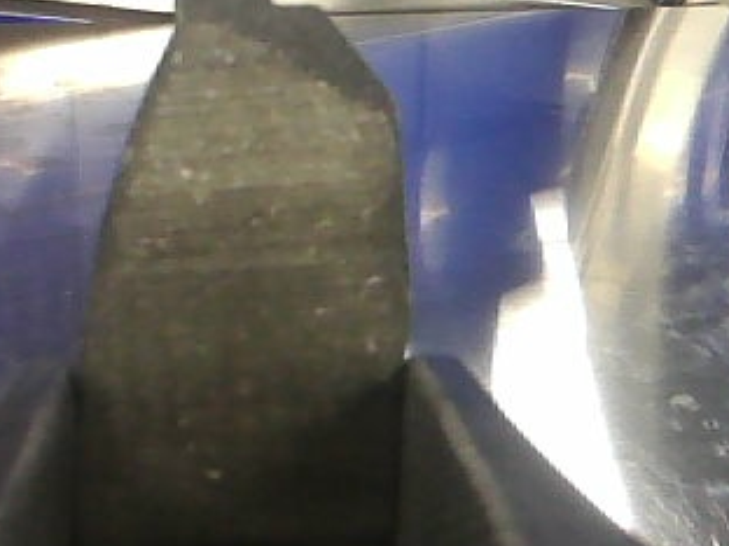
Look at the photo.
camera depth of the point at (704, 421) ... 507 millimetres.
the point at (31, 220) or the point at (339, 297) farther away ... The point at (31, 220).
distance from camera to the point at (372, 157) ... 117 millimetres.
the point at (244, 199) camera depth ... 115 millimetres.
camera range to the point at (636, 304) ... 561 millimetres.
Euclidean distance the point at (244, 199) to the point at (372, 157) ... 14 millimetres.
the point at (314, 449) depth estimate ... 120 millimetres.
